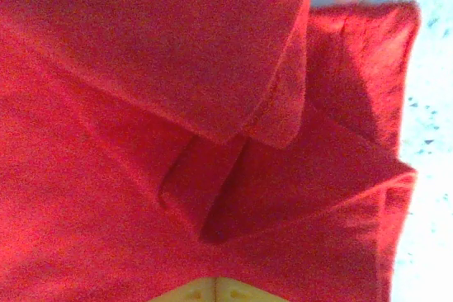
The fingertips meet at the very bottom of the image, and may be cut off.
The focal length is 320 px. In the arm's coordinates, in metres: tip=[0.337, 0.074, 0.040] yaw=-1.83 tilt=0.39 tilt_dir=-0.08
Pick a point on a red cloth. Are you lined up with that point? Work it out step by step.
Red cloth: pixel (126, 163)
Going straight down, the gripper lands at: (221, 265)
Error right in the image ≈ -0.032 m
Error up in the image ≈ 0.037 m
Image right, in the arm's axes = (cos(yaw), sin(yaw)) = (cos(-1.83), sin(-1.83)) = (-0.256, -0.967)
Image up, in the arm's axes = (-sin(yaw), cos(yaw)) = (0.967, -0.256)
Move = error right · image right + error up · image up = -0.032 · (-0.256, -0.967) + 0.037 · (0.967, -0.256) = (0.044, 0.021) m
New position = tip + move = (0.337, 0.074) + (0.044, 0.021) = (0.381, 0.095) m
Length of the move = √(0.044² + 0.021²) = 0.049 m
Lined up (within 0.02 m)? 0.049 ≥ 0.02, so no
